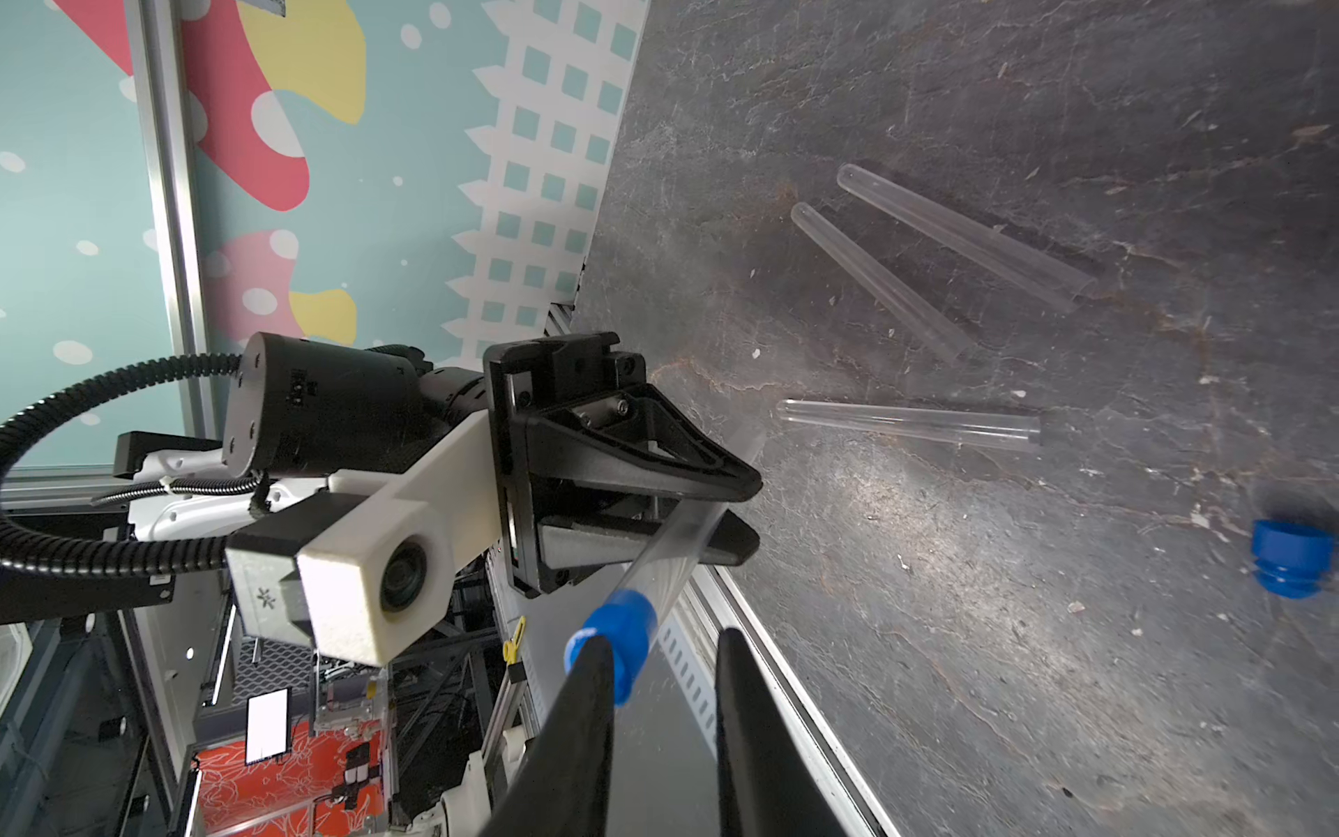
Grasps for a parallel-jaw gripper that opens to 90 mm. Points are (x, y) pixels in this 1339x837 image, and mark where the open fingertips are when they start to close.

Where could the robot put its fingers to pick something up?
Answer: [[974, 393], [976, 466]]

